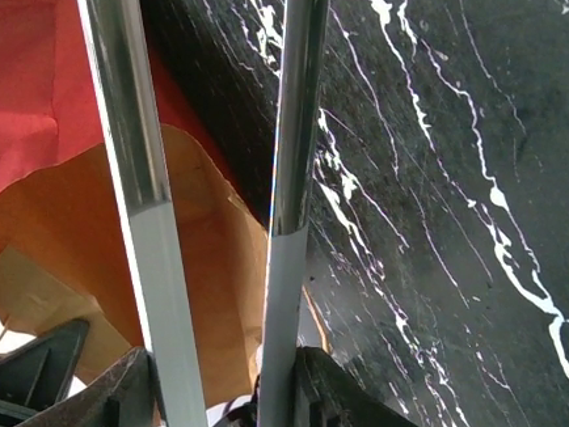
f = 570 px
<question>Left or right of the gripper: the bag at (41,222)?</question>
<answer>Left</answer>
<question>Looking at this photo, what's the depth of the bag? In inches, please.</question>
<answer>15.4 inches</answer>
